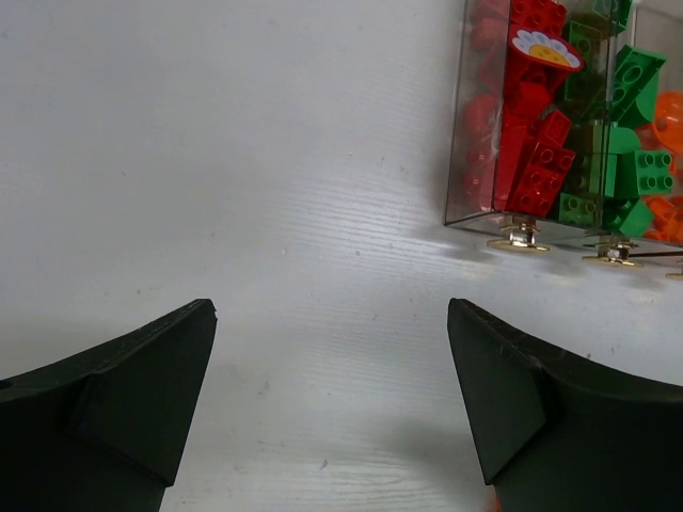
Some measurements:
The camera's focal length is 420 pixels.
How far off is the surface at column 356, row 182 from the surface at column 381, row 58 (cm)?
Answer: ~9.3 cm
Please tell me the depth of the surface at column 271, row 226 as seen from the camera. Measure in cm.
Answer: ~27.0 cm
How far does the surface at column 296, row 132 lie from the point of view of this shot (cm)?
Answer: ~27.7 cm
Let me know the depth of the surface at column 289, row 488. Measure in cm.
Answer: ~26.4 cm
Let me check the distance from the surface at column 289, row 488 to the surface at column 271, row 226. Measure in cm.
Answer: ~16.7 cm
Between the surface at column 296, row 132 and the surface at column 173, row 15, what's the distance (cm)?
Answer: ~10.4 cm
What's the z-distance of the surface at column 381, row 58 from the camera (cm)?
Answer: ~29.5 cm
